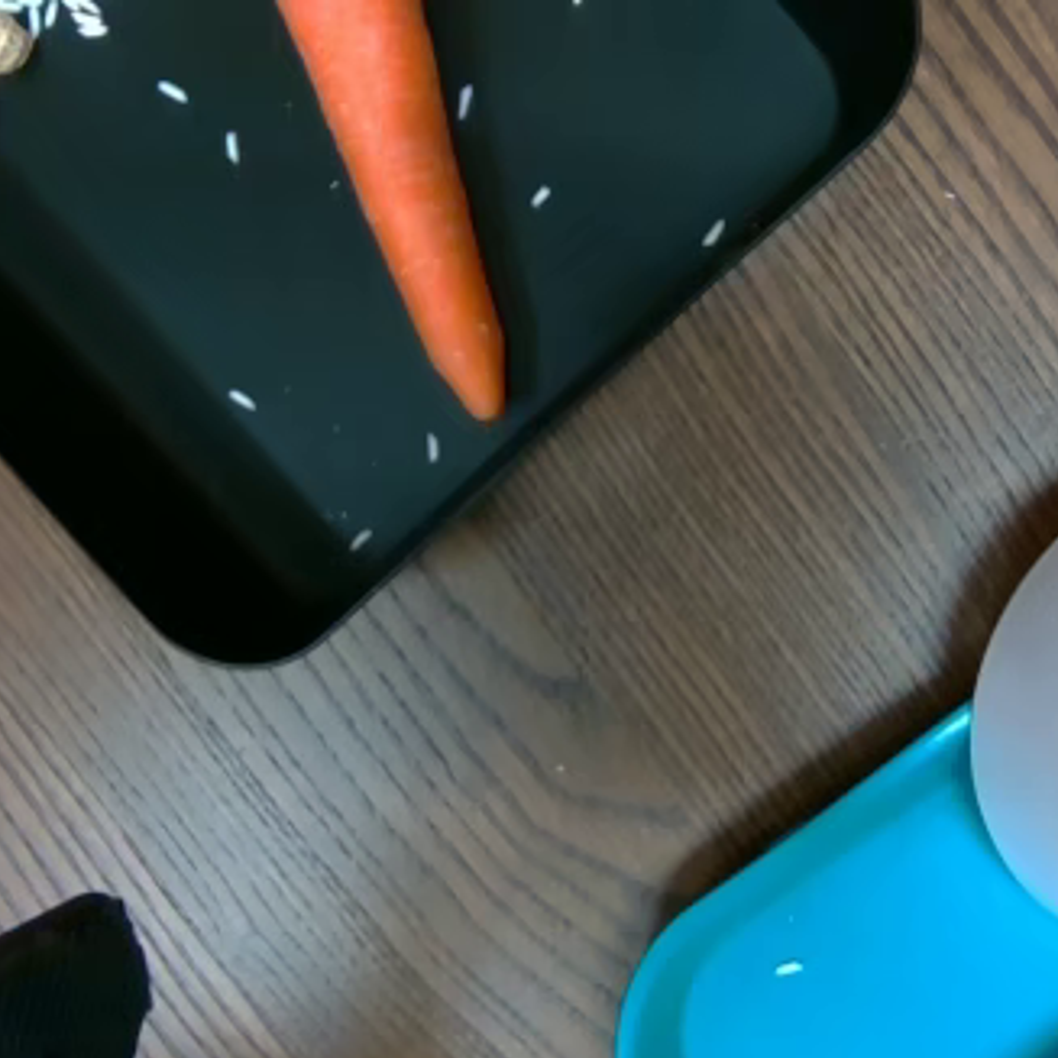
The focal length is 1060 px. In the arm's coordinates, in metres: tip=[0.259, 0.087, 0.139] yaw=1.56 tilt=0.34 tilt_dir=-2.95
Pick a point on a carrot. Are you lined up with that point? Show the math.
Carrot: pixel (415, 195)
Spot straight below the gripper: (685, 657)
Gap right in the image ~ -0.055 m
Gap up in the image ~ 0.096 m
Image right, in the arm's axes = (cos(yaw), sin(yaw)) = (cos(1.56), sin(1.56)) = (0.011, 1.000)
Image up, in the arm's axes = (-sin(yaw), cos(yaw)) = (-1.000, 0.011)
Move = gap right * image right + gap up * image up = -0.055 * (0.011, 1.000) + 0.096 * (-1.000, 0.011) = (-0.097, -0.054) m
Goal = tip + move = (0.259, 0.087) + (-0.097, -0.054) = (0.162, 0.033) m
Length of the move = sqrt((-0.097)**2 + (-0.054)**2) = 0.111 m
Lined up (within 0.02 m)? 0.111 >= 0.02, so no
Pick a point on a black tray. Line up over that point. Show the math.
Black tray: pixel (111, 276)
Spot straight below the gripper: (685, 657)
Gap right in the image ~ -0.132 m
Gap up in the image ~ 0.085 m
Image right, in the arm's axes = (cos(yaw), sin(yaw)) = (cos(1.56), sin(1.56)) = (0.011, 1.000)
Image up, in the arm's axes = (-sin(yaw), cos(yaw)) = (-1.000, 0.011)
Move = gap right * image right + gap up * image up = -0.132 * (0.011, 1.000) + 0.085 * (-1.000, 0.011) = (-0.086, -0.131) m
Goal = tip + move = (0.259, 0.087) + (-0.086, -0.131) = (0.173, -0.044) m
Length of the move = sqrt((-0.086)**2 + (-0.131)**2) = 0.157 m
Lined up to begin with (within 0.02 m)? 0.157 >= 0.02, so no
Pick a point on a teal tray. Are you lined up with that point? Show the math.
Teal tray: pixel (868, 988)
Spot straight below the gripper: (685, 657)
Gap right in the image ~ 0.044 m
Gap up in the image ~ -0.077 m
Image right, in the arm's axes = (cos(yaw), sin(yaw)) = (cos(1.56), sin(1.56)) = (0.011, 1.000)
Image up, in the arm's axes = (-sin(yaw), cos(yaw)) = (-1.000, 0.011)
Move = gap right * image right + gap up * image up = 0.044 * (0.011, 1.000) + (-0.077) * (-1.000, 0.011) = (0.077, 0.043) m
Goal = tip + move = (0.259, 0.087) + (0.077, 0.043) = (0.336, 0.130) m
Length of the move = sqrt(0.077**2 + 0.043**2) = 0.088 m
Lined up (within 0.02 m)? 0.088 >= 0.02, so no
